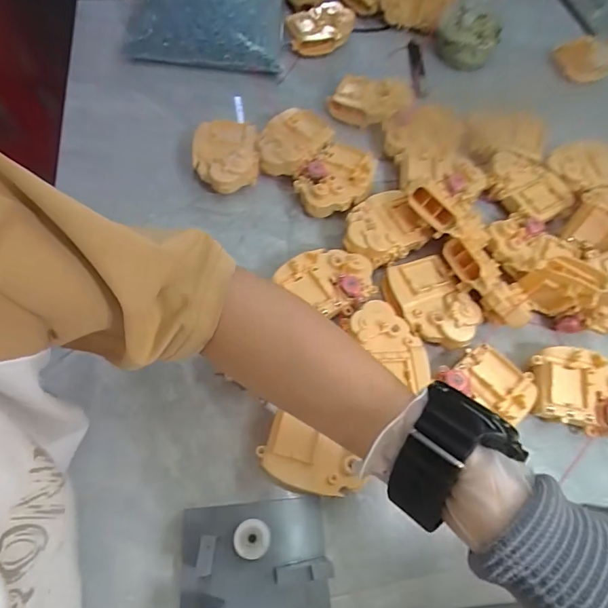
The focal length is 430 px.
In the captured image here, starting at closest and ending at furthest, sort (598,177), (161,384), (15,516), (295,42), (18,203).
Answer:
(18,203) < (15,516) < (161,384) < (598,177) < (295,42)

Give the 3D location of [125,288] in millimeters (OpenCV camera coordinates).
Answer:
(-82, -7, 195)

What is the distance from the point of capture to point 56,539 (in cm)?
27.0

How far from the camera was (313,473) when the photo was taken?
0.332 meters

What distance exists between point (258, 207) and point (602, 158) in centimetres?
44.2

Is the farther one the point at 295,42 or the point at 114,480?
the point at 295,42

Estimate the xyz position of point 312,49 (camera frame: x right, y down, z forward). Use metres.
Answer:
(0.014, -0.406, 0.680)

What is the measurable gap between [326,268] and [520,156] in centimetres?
31.2

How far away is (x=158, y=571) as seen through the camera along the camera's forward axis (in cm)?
31.8

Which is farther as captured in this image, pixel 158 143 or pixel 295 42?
pixel 295 42

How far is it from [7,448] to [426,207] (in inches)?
15.82

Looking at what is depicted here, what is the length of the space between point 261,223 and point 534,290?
29.0cm

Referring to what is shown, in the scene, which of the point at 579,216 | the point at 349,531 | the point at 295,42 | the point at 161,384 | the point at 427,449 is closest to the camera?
the point at 427,449

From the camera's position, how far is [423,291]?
0.420 m

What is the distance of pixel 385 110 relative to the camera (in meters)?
0.591

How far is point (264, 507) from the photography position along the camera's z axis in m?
0.337

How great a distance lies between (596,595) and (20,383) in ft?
0.829

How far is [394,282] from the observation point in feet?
1.374

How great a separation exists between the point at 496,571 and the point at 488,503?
21 mm

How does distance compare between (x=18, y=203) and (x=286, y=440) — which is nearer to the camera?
(x=18, y=203)

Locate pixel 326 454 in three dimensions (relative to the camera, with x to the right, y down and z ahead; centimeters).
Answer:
(1.8, 11.8, 33.3)

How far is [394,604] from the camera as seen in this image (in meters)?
0.321

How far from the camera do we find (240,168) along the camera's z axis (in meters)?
0.471
